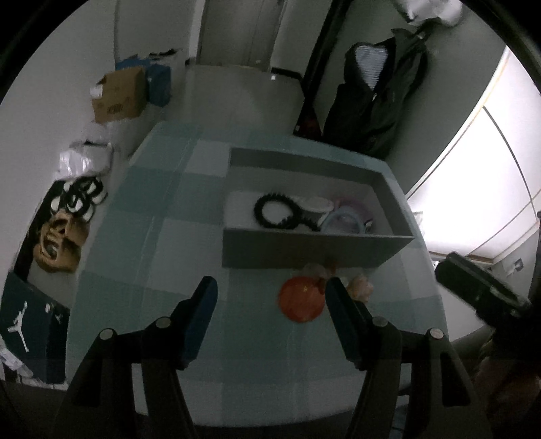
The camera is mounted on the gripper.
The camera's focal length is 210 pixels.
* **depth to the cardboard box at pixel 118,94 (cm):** 60
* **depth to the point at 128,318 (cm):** 13
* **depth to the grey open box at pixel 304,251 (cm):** 17
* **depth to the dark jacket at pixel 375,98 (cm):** 39
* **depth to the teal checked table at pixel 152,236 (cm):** 18
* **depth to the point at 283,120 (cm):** 120
